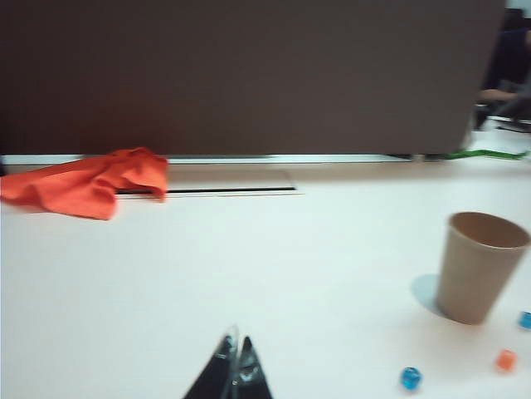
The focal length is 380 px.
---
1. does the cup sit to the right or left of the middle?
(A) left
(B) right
(B)
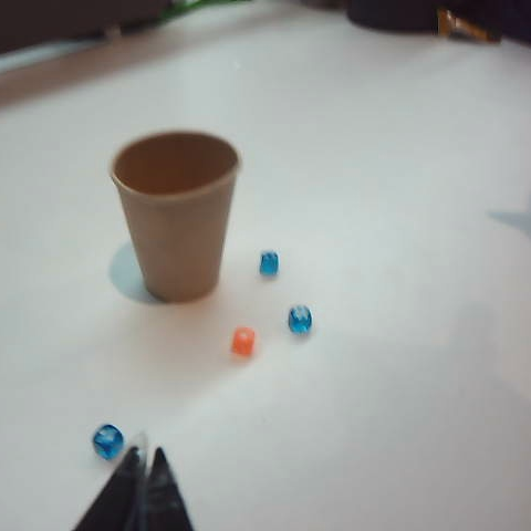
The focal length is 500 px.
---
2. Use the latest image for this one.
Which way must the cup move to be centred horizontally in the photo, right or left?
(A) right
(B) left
(A)
